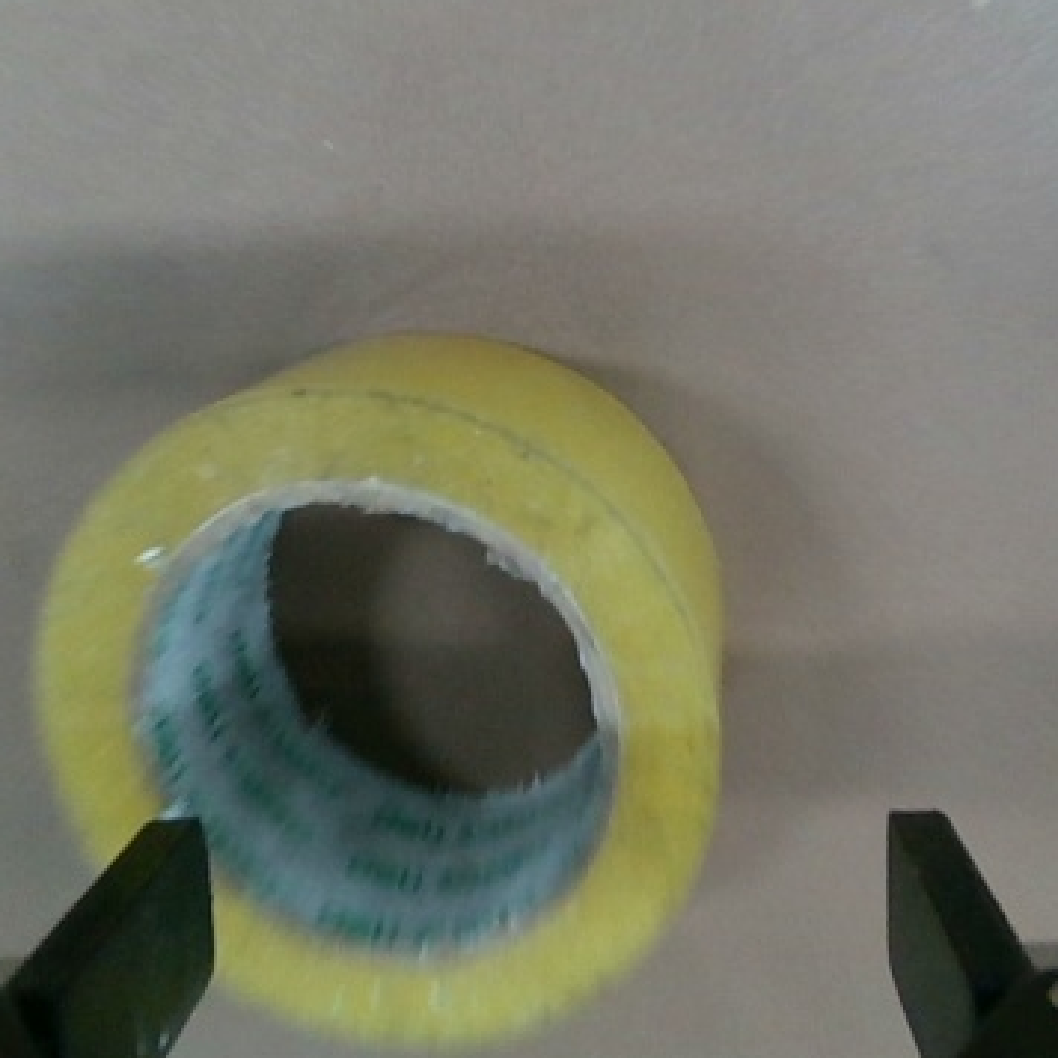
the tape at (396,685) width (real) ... 10.9 cm
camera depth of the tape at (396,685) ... 23.2 cm
